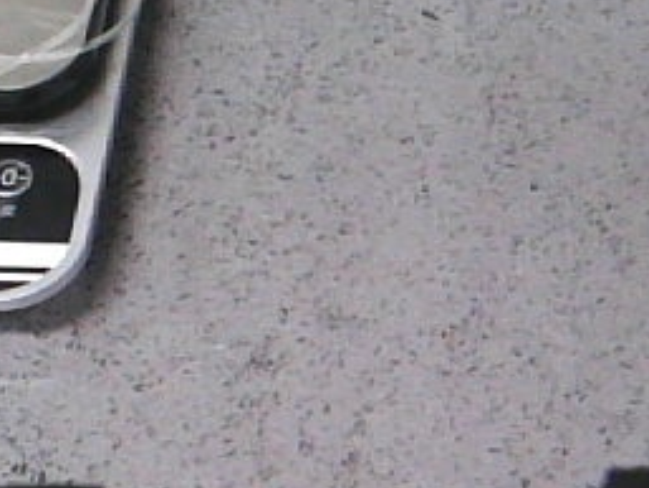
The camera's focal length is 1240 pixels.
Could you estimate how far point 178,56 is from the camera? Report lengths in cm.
roughly 38.3 cm
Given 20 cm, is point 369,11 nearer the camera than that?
no
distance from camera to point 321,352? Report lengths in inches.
roughly 12.6 in
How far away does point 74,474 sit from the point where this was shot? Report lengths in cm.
roughly 30.3 cm
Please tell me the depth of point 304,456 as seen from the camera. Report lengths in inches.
roughly 12.0 in
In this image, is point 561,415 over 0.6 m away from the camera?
no
